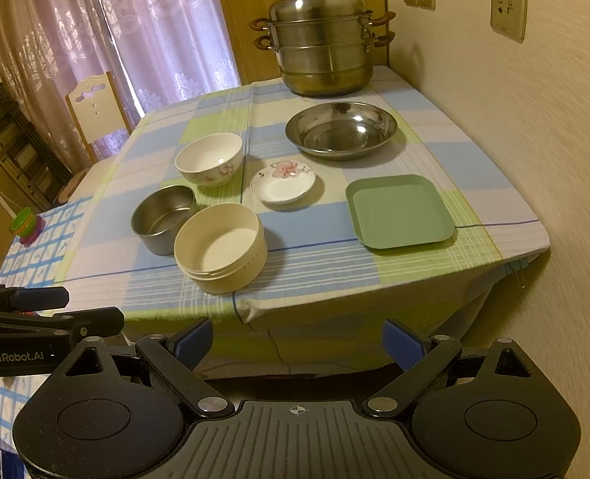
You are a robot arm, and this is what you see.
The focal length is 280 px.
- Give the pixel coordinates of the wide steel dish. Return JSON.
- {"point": [341, 129]}
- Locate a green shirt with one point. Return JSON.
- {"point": null}
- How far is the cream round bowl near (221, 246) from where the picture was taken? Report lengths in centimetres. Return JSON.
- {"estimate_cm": 40.3}
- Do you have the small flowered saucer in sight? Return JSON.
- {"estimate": true}
